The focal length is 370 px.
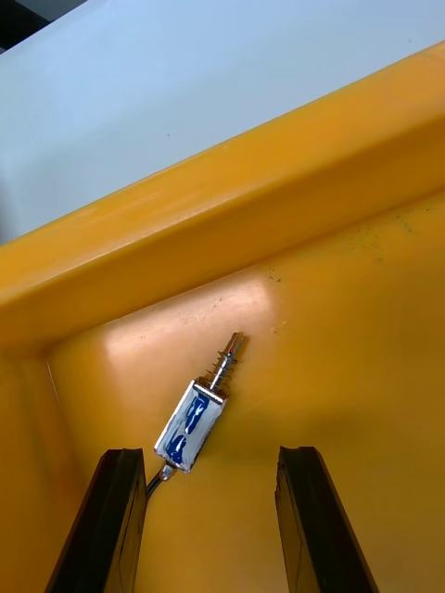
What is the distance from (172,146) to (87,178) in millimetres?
44

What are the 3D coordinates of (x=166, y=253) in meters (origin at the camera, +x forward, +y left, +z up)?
(0.103, 0.013, 0.010)

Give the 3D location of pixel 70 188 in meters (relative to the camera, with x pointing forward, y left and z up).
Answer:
(0.173, 0.068, 0.047)

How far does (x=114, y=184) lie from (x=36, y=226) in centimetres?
4.4

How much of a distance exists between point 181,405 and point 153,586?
0.263 feet

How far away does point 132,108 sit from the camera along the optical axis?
16.8 centimetres

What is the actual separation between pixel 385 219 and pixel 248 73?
8.6cm

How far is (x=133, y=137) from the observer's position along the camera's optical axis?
16.7 cm

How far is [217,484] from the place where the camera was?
0.146 meters

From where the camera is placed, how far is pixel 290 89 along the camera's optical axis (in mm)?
152

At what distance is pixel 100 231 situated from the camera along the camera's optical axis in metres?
0.092

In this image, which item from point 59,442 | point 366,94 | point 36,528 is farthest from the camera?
point 59,442

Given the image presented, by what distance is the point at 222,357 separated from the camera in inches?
5.63

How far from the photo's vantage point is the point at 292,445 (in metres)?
0.140

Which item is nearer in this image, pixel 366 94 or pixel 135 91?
pixel 366 94

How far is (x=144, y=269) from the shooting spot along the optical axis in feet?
0.359

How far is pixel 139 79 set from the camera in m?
0.169

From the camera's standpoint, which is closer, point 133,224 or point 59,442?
point 133,224

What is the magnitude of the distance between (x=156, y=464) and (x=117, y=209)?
0.111m

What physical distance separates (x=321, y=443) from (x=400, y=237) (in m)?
0.084

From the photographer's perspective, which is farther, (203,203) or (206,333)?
(206,333)

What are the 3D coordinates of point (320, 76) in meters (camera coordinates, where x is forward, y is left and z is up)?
(0.150, -0.044, 0.088)

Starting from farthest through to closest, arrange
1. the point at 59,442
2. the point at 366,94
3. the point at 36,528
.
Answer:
1. the point at 59,442
2. the point at 36,528
3. the point at 366,94
